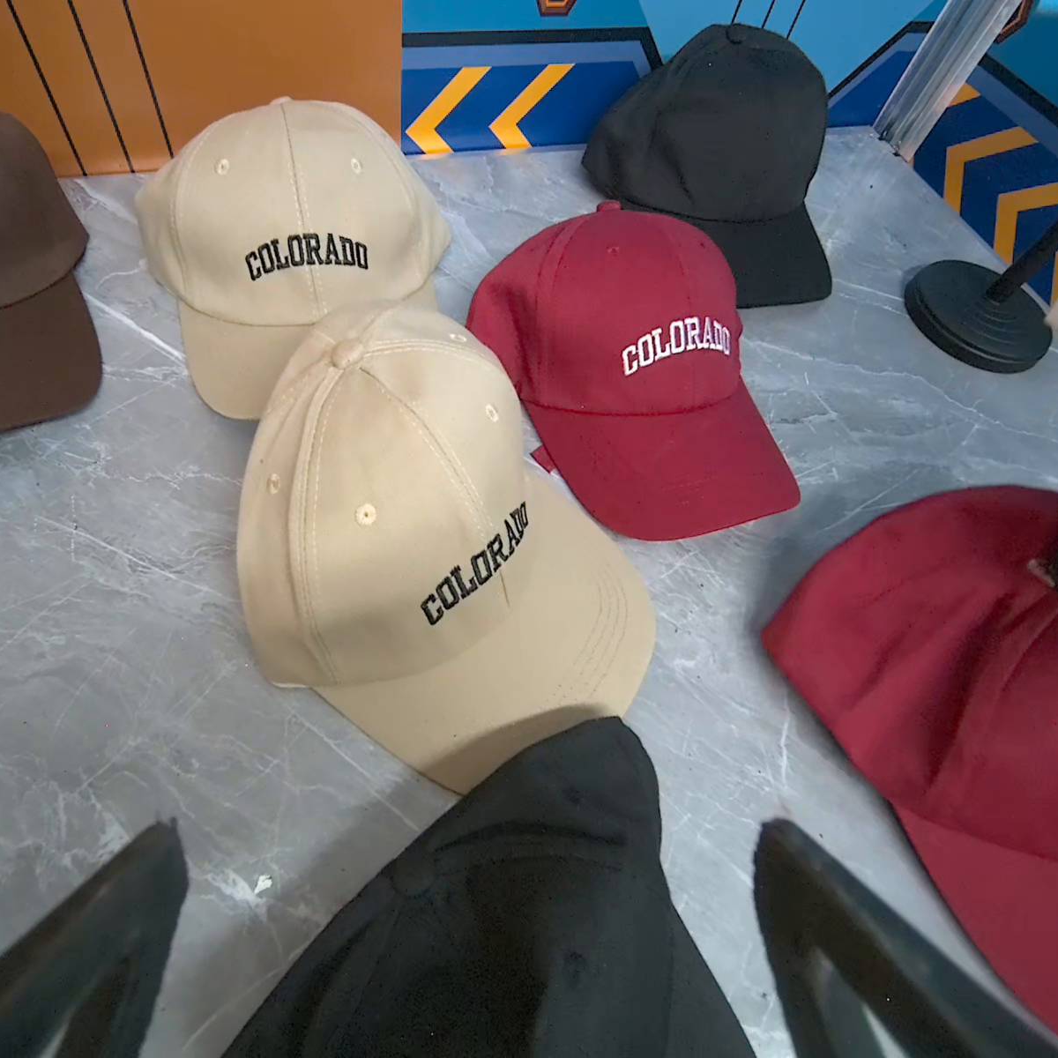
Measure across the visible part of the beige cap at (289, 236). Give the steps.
Real size ≈ 18.1 cm
Opposite edges: (180, 305), (407, 163)
Apparent size = sqrt((407 - 180)^2 + (305 - 163)^2) = 268 px
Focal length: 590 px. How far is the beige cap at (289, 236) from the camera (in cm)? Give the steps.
Distance = focal length * real size / apparent size = 590 * 18.1 / 268 = 39.8 cm
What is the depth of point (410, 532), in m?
0.261
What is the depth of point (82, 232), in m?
0.435
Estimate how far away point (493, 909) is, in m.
0.217
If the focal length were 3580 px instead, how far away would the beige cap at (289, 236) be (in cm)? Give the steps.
Distance = focal length * real size / apparent size = 3580 * 18.1 / 268 = 241.8 cm
